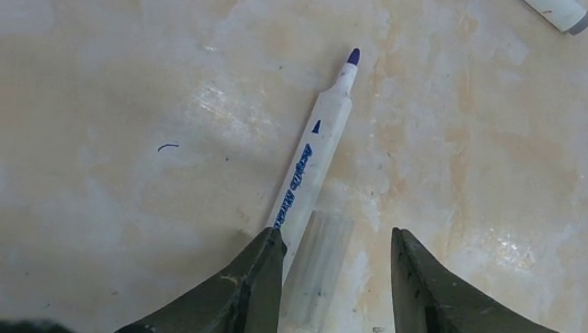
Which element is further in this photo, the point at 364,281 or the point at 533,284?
the point at 533,284

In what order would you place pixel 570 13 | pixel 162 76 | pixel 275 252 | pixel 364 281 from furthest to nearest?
1. pixel 570 13
2. pixel 364 281
3. pixel 162 76
4. pixel 275 252

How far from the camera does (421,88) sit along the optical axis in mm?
188

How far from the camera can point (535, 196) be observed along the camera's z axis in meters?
0.206

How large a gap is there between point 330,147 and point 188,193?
4.9cm

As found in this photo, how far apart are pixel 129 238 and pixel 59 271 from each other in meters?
0.021

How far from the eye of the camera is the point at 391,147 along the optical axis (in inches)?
7.18

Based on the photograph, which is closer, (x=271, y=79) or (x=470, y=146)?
(x=271, y=79)

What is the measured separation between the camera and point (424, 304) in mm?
86

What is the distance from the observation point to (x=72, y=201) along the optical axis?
5.79 inches

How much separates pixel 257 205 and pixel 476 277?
99 millimetres

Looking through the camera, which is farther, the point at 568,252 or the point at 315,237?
the point at 568,252

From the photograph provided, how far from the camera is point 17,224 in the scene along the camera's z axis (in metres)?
0.142

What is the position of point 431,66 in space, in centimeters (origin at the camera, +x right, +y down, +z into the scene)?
(5.5, -4.0, 18.9)

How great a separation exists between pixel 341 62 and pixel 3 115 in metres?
0.107

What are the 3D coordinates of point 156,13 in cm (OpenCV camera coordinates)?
(-4.3, -4.8, 15.6)

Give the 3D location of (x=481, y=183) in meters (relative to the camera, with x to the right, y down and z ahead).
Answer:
(0.079, 0.007, 0.196)

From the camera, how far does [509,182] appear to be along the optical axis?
0.660 ft

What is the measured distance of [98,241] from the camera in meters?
0.149

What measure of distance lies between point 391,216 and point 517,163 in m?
0.067

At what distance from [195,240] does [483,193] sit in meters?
0.119

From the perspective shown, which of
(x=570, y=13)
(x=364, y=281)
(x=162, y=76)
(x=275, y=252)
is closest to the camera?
(x=275, y=252)

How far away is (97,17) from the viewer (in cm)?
15.1
